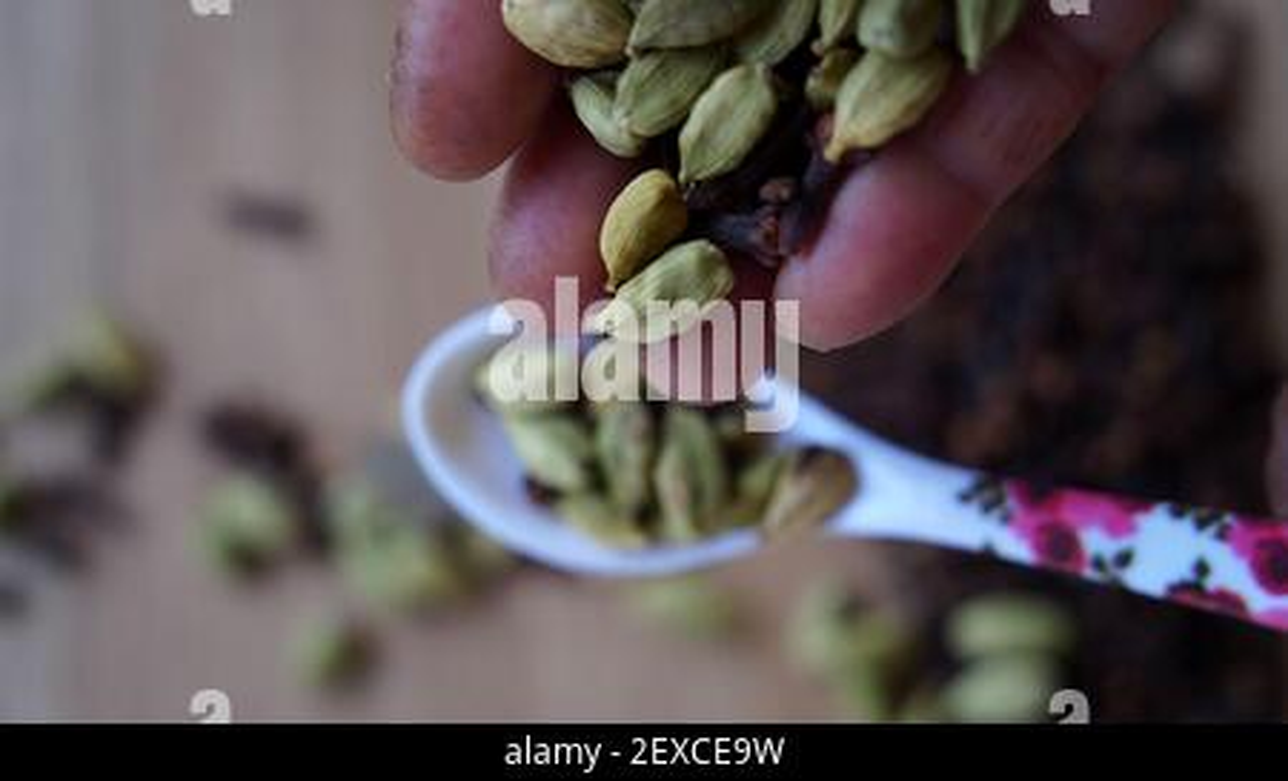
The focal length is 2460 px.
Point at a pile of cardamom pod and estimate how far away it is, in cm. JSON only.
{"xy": [654, 462], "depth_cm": 28.9}
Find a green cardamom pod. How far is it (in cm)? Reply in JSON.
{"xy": [668, 296], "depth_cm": 24.8}
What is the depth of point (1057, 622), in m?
0.324
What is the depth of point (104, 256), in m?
0.346
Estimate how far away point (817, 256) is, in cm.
24.8
